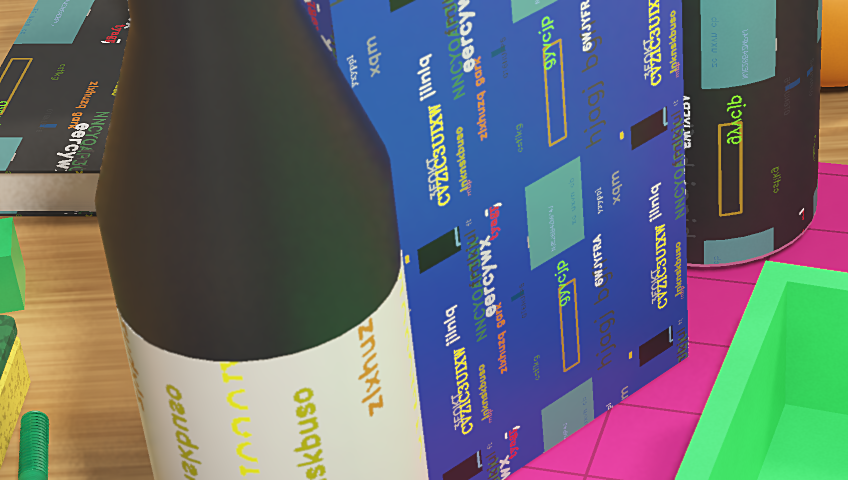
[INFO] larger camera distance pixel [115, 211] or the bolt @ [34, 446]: The bolt @ [34, 446].
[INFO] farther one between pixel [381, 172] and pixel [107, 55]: Pixel [107, 55].
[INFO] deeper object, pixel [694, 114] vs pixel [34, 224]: Pixel [34, 224].
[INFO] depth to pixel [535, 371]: 53.3 centimeters.
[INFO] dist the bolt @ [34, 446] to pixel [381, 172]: 18.8 centimeters.
